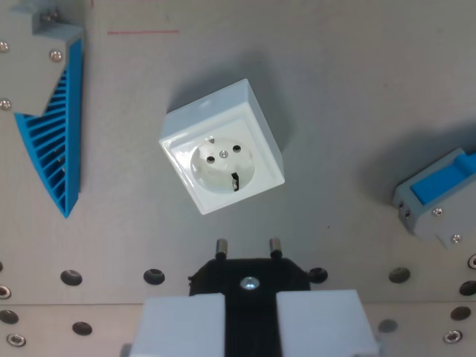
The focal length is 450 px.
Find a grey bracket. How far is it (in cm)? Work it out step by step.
Location: (30, 76)
Opposite edges: (5, 97), (42, 21)
Size in the image = √((42 − 5)² + (97 − 21)²) = 85 px
Real size ≈ 5.0 cm
Depth = focal length × real size ÷ size in the image = 450 × 5.0 ÷ 85 = 26.5 cm
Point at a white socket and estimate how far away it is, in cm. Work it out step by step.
Location: (217, 141)
Opposite edges: (198, 100), (243, 198)
Size in the image = √((243 − 198)² + (198 − 100)²) = 108 px
Real size ≈ 7.3 cm
Depth = focal length × real size ÷ size in the image = 450 × 7.3 ÷ 108 = 30.4 cm
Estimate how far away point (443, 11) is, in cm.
28.8
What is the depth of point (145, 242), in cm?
36.8
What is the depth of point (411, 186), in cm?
33.7
